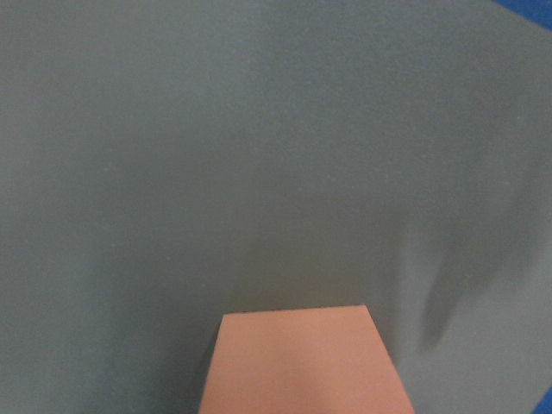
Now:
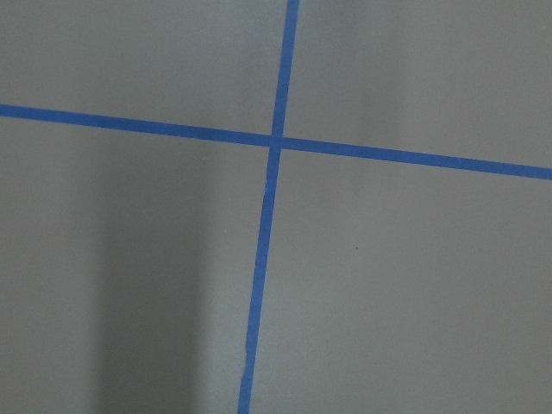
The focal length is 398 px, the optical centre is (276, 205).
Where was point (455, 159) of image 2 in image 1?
out of view
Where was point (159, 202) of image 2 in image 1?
[460, 171]
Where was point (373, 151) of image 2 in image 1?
out of view
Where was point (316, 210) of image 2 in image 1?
out of view
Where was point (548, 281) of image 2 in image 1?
out of view
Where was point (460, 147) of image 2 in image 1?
out of view
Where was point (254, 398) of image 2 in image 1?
out of view
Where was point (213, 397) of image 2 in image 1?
out of view
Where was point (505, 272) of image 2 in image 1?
out of view
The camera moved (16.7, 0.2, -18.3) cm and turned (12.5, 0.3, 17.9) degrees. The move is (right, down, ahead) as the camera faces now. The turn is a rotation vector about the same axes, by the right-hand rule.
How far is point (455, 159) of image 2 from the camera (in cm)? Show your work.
Same point in image 1: out of view, so can't triangulate
Depth ≈ 34.9 cm
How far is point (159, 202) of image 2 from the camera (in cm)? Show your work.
Same point in image 1: (460, 171)
Lens distortion: small
With the camera's turn undone = (460, 171) rotated by (-12.5, -0.3, -17.9) degrees = (450, 203)
Disparity in x = 450 − 159 = 291 px
Pixels from centre = 450 − 276 = 174 px
Depth = (focal length × move right − pixels from centre × move ahead) / disparity = (398 × 16.7 − 174 × (-18.3)) / 291 = (6646.6 − (-3184.2)) / 291 = 9830.8 / 291 = 33.8 cm
